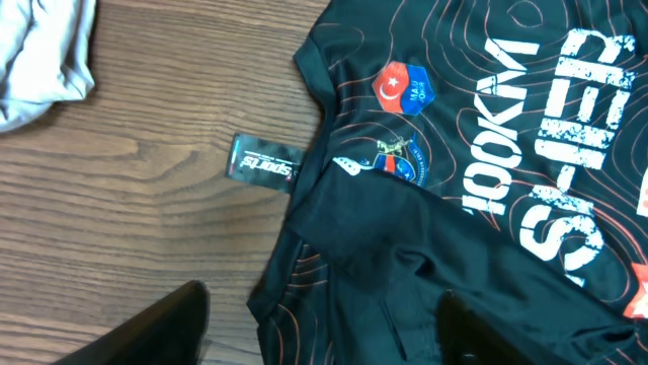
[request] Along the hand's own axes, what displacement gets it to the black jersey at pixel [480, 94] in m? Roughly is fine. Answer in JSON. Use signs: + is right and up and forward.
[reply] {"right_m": 0.10, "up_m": 0.03, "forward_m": 0.15}
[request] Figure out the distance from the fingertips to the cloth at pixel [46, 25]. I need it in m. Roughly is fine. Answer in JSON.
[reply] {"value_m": 0.22}
